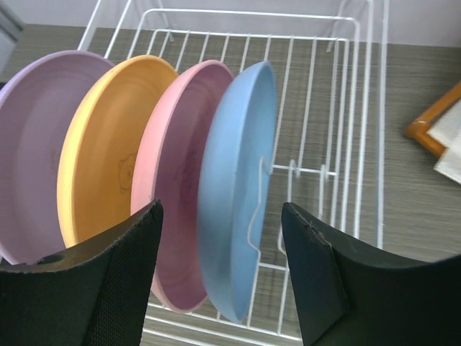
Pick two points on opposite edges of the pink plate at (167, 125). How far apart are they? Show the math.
True size ~ 14.8 cm
Edge pixels: (161, 301), (190, 67)
Size in the image = sqrt((190 - 161)**2 + (301 - 67)**2) = 236 px
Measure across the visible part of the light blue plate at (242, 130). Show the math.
True size ~ 15.2 cm
Edge pixels: (219, 311), (247, 67)
Size in the image = sqrt((247 - 219)**2 + (311 - 67)**2) = 246 px
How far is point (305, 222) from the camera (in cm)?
11.1
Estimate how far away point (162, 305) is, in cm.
31.0
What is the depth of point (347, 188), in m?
0.325
